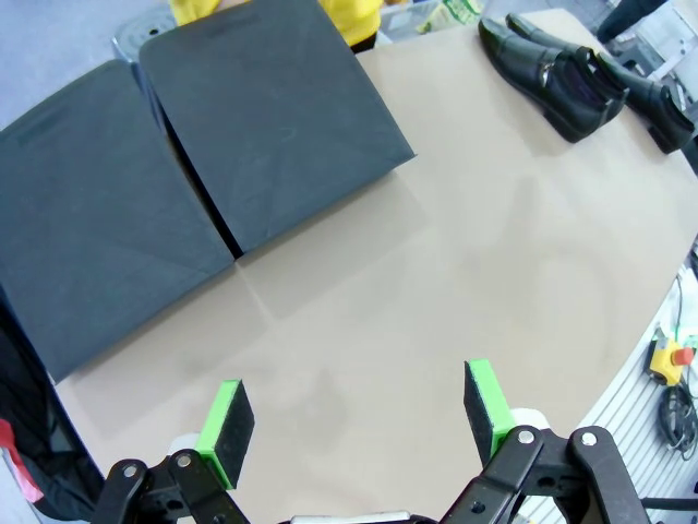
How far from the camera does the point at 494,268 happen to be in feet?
1.55

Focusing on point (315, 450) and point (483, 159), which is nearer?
point (315, 450)

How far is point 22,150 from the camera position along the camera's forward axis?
27.5 centimetres

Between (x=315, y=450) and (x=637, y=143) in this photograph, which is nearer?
(x=315, y=450)

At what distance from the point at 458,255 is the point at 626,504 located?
0.41m

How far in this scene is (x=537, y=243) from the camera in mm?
496

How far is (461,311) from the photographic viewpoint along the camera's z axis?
44.6 cm

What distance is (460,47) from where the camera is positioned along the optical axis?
576 millimetres

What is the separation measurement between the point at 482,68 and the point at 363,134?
32.7 centimetres

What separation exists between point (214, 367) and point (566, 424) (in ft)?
1.42

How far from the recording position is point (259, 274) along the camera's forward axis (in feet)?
1.35

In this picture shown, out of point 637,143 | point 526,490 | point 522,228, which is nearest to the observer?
point 526,490

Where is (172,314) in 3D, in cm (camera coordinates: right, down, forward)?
(-18.5, 4.8, 38.0)

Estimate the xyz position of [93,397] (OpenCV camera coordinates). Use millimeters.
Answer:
(-270, 135, 336)

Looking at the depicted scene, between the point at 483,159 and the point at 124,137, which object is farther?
the point at 483,159

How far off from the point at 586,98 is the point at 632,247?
0.25 metres

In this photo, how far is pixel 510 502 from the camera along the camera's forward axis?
0.235ft

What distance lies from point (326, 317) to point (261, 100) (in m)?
0.23

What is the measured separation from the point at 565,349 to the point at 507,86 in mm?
421

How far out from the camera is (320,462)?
370mm

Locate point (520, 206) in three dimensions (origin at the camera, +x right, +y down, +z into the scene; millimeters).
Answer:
(232, -84, 507)

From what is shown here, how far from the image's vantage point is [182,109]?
33.6 centimetres

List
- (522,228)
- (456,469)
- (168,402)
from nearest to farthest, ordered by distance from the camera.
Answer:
(168,402), (456,469), (522,228)
